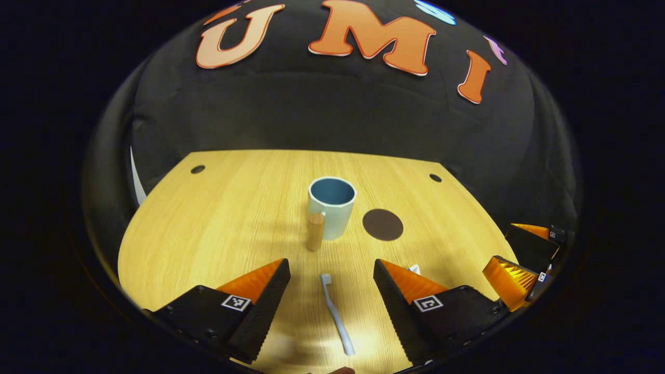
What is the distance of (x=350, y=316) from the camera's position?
16.7cm

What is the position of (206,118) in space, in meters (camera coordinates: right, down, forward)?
(-0.435, -0.289, 0.402)

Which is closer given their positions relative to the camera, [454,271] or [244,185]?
[454,271]

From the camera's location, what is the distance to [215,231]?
0.252 m

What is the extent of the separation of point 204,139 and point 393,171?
2.248 ft

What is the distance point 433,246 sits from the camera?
0.283 meters

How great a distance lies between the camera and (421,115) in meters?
0.462

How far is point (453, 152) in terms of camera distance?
0.588m

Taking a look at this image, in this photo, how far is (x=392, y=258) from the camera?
0.257m

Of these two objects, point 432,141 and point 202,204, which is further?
point 432,141

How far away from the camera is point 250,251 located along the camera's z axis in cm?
23.5

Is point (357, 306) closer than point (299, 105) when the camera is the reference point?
Yes

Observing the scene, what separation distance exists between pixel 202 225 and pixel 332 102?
508 mm

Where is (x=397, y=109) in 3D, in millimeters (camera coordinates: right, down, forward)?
(223, -311, 465)

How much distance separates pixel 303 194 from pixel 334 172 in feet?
0.420

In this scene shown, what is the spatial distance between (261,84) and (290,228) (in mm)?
468

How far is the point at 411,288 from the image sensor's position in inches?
3.16
